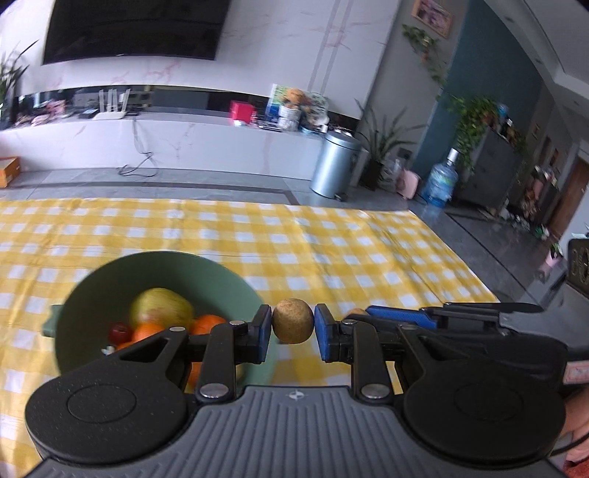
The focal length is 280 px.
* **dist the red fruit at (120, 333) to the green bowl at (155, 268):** 8.0 cm
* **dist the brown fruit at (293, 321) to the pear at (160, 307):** 16.1 cm
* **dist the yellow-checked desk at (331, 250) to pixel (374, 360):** 44.0 cm
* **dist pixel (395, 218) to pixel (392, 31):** 189.9 cm
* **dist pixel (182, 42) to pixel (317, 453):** 183.8 cm
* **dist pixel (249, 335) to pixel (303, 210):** 52.1 cm
